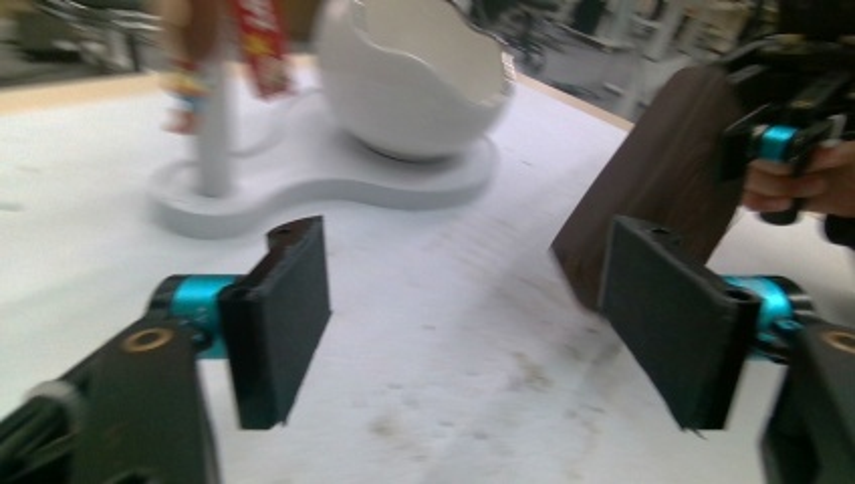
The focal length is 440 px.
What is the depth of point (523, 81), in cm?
61.2
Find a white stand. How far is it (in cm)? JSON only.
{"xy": [214, 194], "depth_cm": 22.6}
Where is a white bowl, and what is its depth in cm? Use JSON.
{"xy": [416, 73], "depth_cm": 23.9}
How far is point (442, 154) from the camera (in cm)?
29.0
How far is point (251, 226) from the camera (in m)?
0.230
